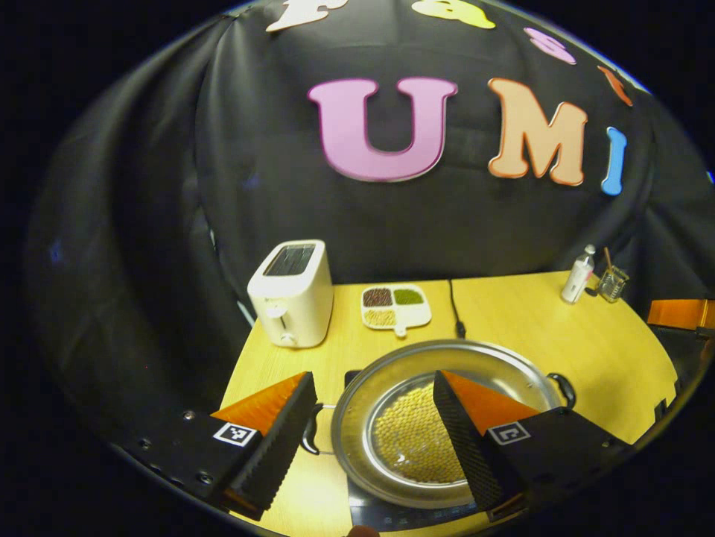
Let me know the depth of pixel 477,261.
Somewhere near 56.9cm.
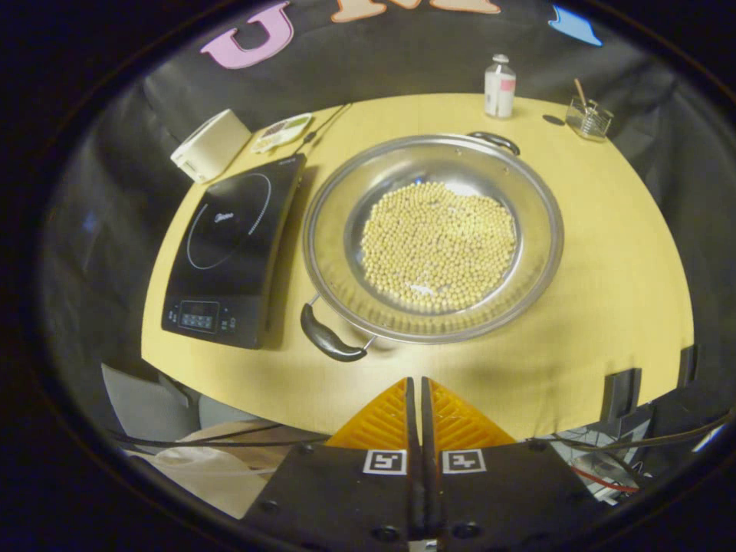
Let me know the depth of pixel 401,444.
Somewhere near 7.5cm.
